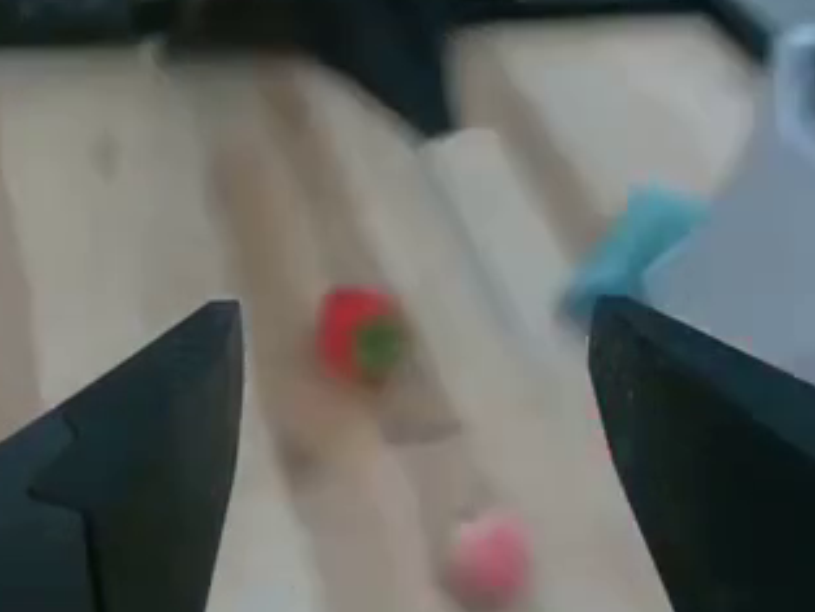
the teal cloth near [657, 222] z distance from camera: 444 mm
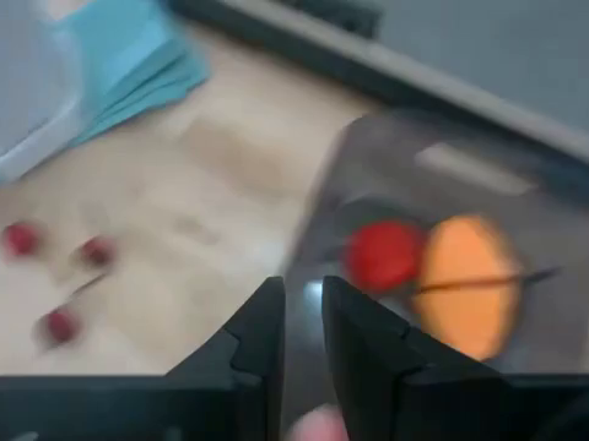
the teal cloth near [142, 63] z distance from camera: 289 mm
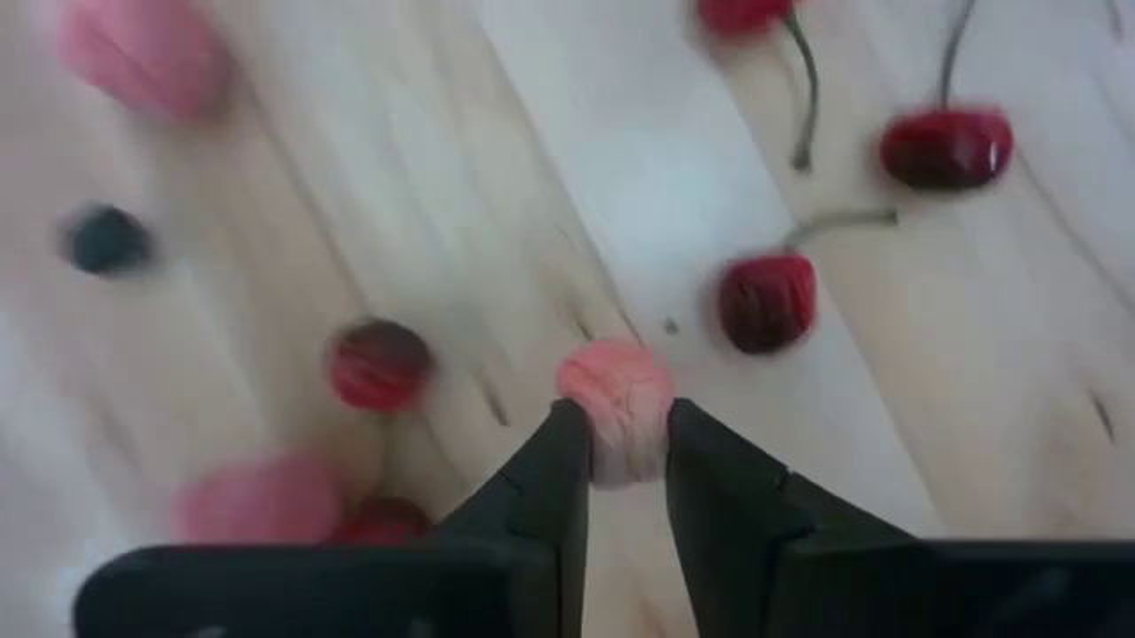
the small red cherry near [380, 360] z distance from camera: 119 mm
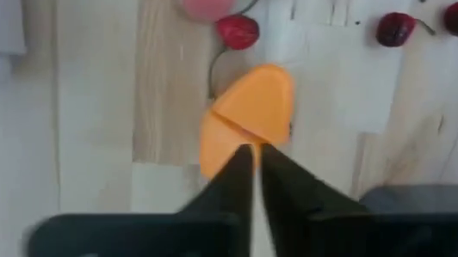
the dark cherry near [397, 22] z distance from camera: 170 mm
